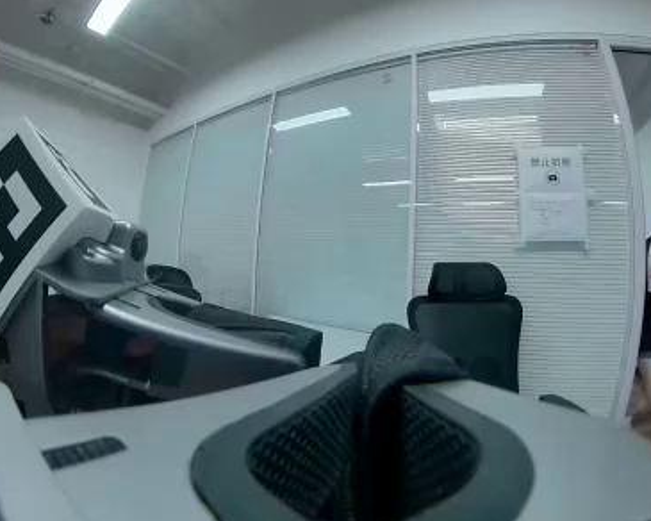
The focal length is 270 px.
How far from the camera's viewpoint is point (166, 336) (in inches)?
4.37

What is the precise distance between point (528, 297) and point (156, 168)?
387.3 centimetres

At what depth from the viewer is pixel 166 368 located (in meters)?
0.11

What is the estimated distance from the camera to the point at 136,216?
320.6cm

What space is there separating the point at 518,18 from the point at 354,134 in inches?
47.81

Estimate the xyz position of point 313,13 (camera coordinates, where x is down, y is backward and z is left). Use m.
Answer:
(-2.024, -1.713, 0.176)

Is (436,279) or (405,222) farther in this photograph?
(405,222)

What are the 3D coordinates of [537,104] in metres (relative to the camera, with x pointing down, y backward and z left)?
(-0.755, -0.926, -1.015)

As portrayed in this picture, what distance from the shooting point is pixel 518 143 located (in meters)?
1.00

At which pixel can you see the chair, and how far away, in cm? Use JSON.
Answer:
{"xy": [469, 316], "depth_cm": 104.0}

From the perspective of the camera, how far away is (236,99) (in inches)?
84.81

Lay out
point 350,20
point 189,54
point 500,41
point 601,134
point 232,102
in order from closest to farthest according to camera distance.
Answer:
point 601,134, point 500,41, point 350,20, point 232,102, point 189,54

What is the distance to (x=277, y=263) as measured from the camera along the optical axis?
1802 millimetres

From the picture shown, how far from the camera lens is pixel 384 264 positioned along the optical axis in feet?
4.55

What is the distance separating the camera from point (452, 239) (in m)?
1.20

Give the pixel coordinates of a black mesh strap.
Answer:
[368,473]

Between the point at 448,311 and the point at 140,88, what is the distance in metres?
4.08

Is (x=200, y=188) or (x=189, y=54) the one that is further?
(x=189, y=54)

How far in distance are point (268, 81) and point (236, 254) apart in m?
1.42
